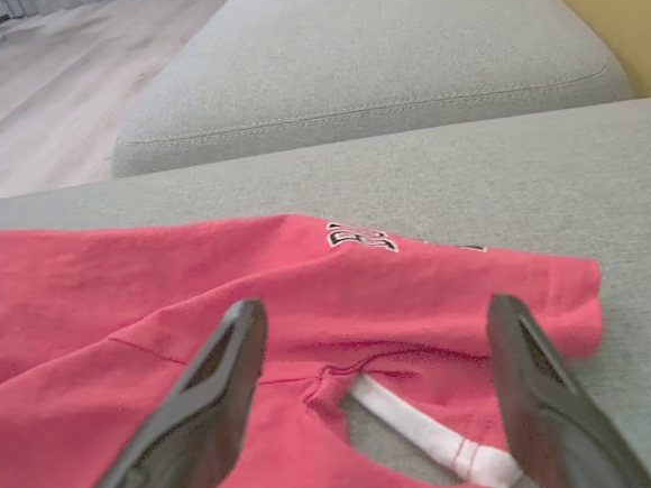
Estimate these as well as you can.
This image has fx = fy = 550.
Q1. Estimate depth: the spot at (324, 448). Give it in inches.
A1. 6 inches.

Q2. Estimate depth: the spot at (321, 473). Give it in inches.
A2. 6 inches.

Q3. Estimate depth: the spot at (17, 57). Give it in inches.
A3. 104 inches.

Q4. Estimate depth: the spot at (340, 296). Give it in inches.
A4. 8 inches.

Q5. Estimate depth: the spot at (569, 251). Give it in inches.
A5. 9 inches.

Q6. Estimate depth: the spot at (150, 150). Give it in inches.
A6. 23 inches.

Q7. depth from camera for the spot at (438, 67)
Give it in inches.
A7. 22 inches.

